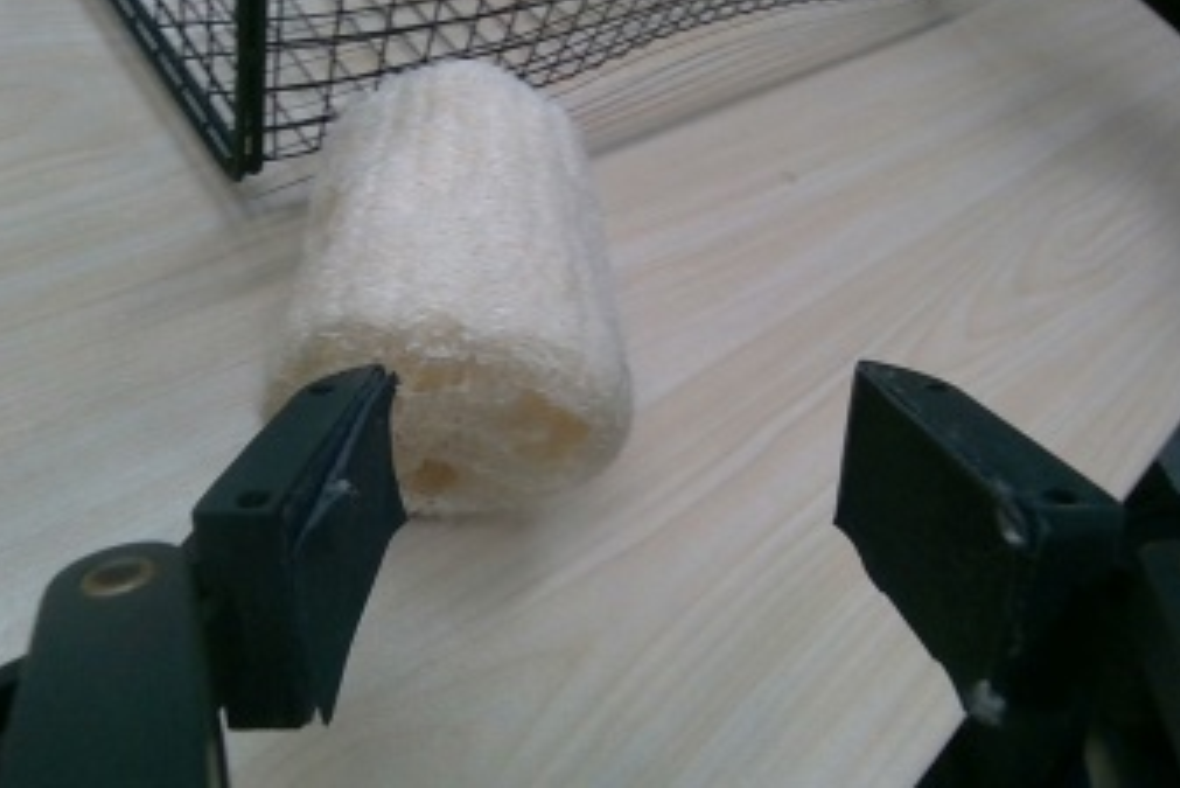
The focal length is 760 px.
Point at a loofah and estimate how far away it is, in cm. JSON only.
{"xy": [460, 299], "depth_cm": 11.9}
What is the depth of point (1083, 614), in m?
0.067
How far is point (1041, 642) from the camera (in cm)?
6.7
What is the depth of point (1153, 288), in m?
0.316
